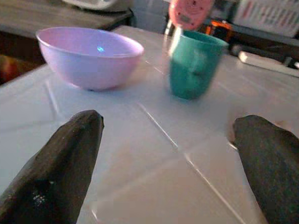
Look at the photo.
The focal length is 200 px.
From the camera's point of view, is the mug near (192, 65) more than 100 mm away? Return a boolean.
True
Find the distance between point (80, 173) and the camera. I need it in millimeters.
73 mm
Along the viewing direction, how far away is point (105, 193)? I need it in millimeters.
148 mm
Find which of point (202, 142) and point (124, 180) lies farther from the camera.
Point (202, 142)
how far away is point (195, 162) from the camera in this shot
I need it in millimeters.
196 mm
need distance the mug near (192, 65) to point (105, 193)
I need it in millimeters.
193 mm
100 mm: is point (2, 157) farther than that from the camera? Return a boolean.
True
What's the distance to point (142, 197) from the camera position? I need it in millimeters.
152 mm
